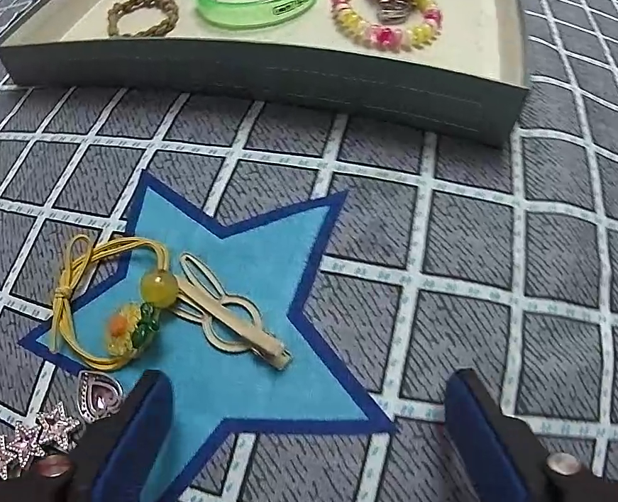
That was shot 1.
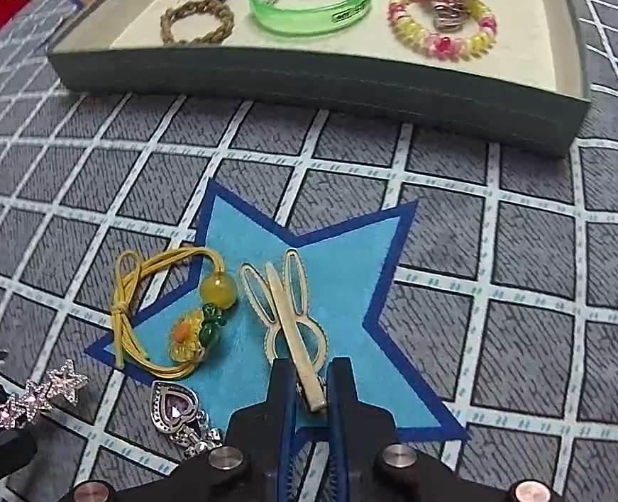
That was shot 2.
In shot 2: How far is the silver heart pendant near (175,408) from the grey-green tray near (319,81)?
142 mm
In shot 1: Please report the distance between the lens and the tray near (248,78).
180 mm
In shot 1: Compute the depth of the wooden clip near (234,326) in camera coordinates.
136 mm
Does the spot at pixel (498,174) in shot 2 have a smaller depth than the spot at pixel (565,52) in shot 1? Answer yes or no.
yes
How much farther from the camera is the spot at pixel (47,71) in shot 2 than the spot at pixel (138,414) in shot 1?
173 mm
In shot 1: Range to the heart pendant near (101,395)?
127 mm
